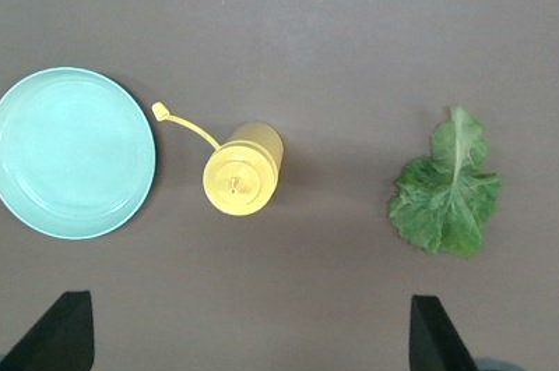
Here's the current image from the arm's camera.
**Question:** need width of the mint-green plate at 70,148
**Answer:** 7.8 inches

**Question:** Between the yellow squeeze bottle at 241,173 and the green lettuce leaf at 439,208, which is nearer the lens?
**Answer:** The yellow squeeze bottle

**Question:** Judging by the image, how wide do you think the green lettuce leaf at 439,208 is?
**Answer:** 4.3 inches

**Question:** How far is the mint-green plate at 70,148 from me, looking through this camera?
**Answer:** 24.7 inches

